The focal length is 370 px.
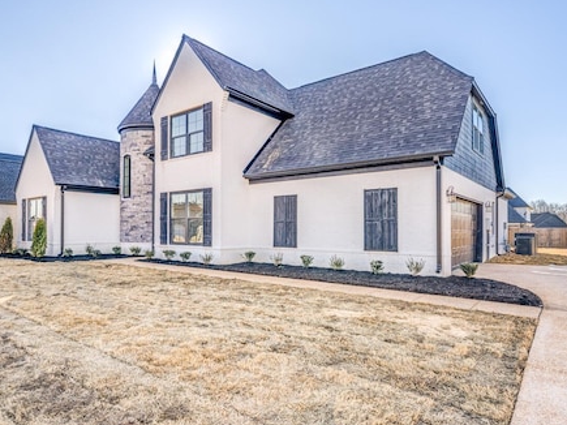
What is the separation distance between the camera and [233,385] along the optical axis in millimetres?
3494

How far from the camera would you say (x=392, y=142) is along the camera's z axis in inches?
439

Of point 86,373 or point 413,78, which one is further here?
point 413,78

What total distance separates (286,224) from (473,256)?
7529 mm

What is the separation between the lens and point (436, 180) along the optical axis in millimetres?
10238

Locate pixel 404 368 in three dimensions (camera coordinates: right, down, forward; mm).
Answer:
(1286, 1659, 4046)

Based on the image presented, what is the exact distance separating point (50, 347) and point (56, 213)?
1476 cm

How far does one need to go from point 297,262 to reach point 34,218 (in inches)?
569

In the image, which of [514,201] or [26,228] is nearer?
[26,228]

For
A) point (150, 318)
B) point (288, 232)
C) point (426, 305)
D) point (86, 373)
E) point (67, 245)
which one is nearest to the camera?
point (86, 373)

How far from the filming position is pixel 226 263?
13.1m

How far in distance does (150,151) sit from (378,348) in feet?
47.3

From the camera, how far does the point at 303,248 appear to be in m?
12.7

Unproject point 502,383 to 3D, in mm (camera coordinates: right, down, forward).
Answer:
(2116, 1658, 3733)

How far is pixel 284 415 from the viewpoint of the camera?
118 inches

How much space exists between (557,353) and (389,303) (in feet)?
9.79

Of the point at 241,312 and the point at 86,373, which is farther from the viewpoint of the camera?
the point at 241,312

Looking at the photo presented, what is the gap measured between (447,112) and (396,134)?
1539mm

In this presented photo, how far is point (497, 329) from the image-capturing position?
5672mm

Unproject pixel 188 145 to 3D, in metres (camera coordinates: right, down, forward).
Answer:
(-3.78, -2.67, 14.16)

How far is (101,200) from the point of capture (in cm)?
1813

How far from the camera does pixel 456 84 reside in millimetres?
11994

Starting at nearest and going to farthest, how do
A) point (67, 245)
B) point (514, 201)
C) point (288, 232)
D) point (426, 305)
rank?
point (426, 305)
point (288, 232)
point (67, 245)
point (514, 201)
